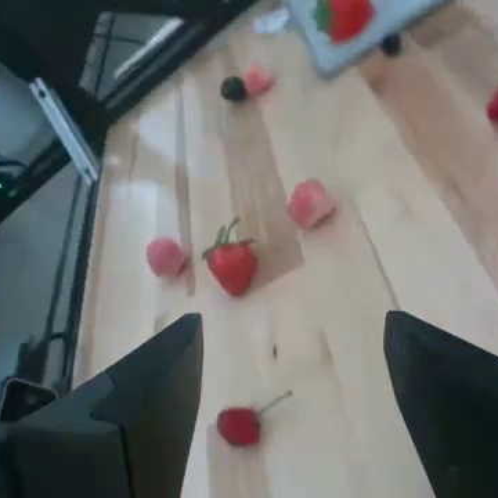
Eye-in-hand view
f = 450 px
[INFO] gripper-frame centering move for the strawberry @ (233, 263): 2.3 cm to the left, then 5.5 cm down
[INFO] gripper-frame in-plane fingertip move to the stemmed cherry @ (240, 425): 1.7 cm to the left, then 11.6 cm down
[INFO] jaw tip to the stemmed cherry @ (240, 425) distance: 15.1 cm
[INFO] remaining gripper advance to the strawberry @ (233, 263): 17.5 cm
